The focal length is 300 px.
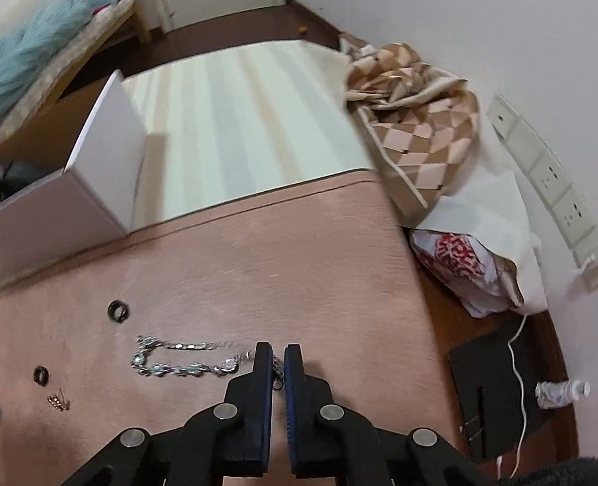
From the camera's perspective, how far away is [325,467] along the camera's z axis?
0.06 meters

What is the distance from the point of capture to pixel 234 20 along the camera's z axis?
5.382 ft

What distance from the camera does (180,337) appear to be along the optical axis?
14.2 cm

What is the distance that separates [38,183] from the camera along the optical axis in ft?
0.38

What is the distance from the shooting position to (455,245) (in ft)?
1.53

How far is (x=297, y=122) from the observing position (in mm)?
225

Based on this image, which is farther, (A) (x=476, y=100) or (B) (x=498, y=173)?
(B) (x=498, y=173)

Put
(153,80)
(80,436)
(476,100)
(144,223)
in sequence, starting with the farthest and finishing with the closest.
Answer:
(476,100) → (153,80) → (144,223) → (80,436)

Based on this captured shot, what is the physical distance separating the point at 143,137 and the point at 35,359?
19.9 cm

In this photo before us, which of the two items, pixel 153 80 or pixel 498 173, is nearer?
pixel 153 80

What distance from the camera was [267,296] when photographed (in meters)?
0.15

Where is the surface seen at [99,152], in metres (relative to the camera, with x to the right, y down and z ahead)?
(-0.123, -0.061, 0.153)

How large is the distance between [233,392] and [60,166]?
287mm

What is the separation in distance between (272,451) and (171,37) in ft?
7.65

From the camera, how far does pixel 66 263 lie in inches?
6.70

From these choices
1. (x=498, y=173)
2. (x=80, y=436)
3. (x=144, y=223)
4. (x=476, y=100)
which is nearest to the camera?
(x=80, y=436)

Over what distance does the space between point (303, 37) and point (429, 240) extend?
1.39 m

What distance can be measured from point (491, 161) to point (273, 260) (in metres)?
0.61

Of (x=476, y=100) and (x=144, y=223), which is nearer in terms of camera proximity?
(x=144, y=223)

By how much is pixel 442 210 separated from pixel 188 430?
1.888 feet

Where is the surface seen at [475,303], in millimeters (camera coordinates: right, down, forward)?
(361, 112, 524)

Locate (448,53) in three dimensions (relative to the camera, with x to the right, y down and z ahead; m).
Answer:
(0.398, -0.510, 0.607)

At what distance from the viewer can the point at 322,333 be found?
0.14m
